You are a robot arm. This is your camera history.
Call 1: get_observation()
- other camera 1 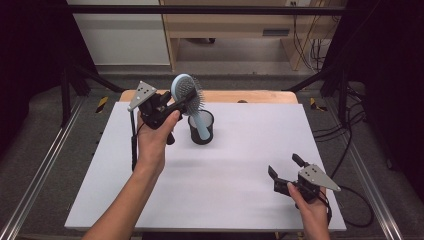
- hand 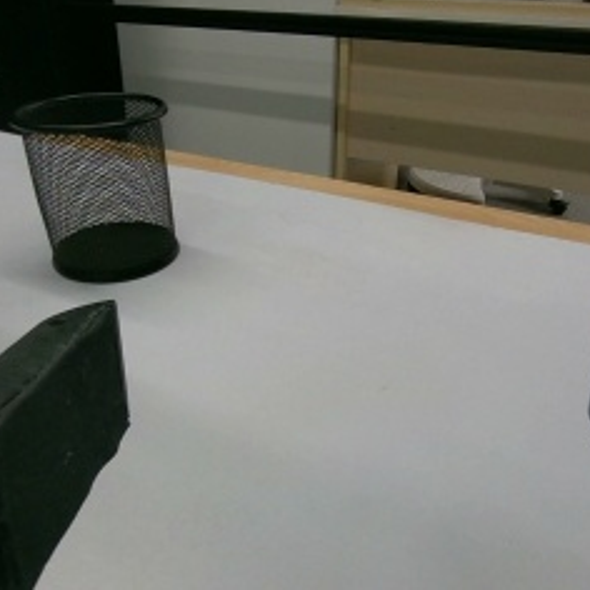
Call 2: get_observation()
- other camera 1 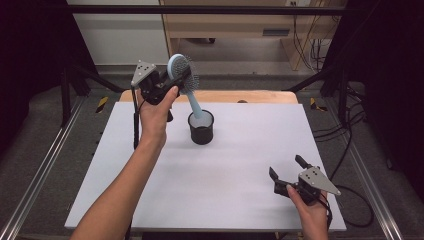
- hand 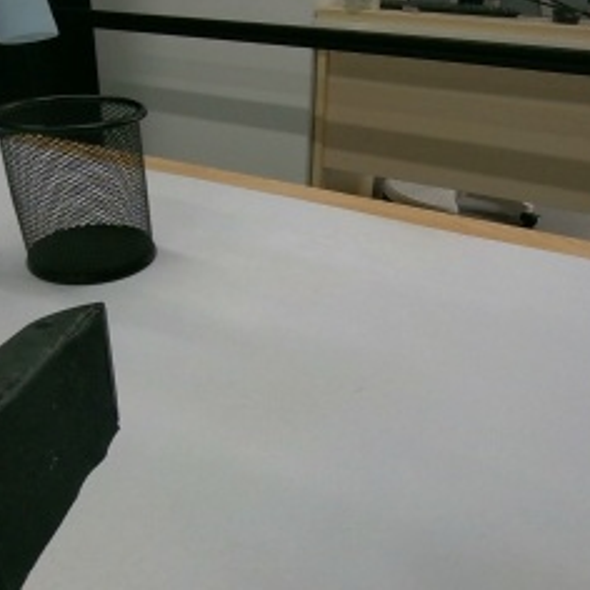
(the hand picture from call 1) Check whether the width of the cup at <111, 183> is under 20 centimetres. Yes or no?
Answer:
yes
